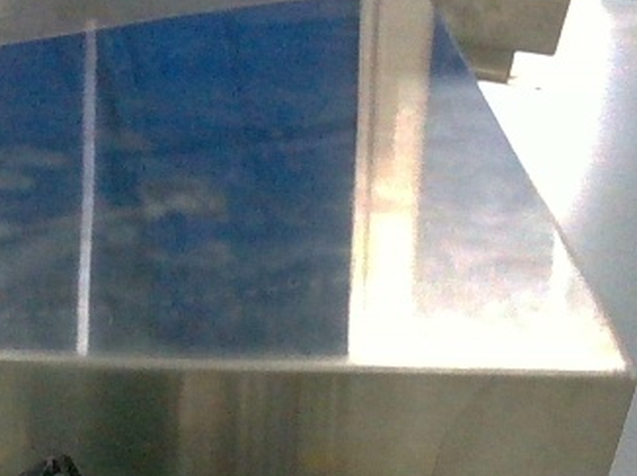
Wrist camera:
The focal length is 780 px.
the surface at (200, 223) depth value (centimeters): 26.0
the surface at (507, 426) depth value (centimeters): 18.8
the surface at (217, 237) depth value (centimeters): 25.1
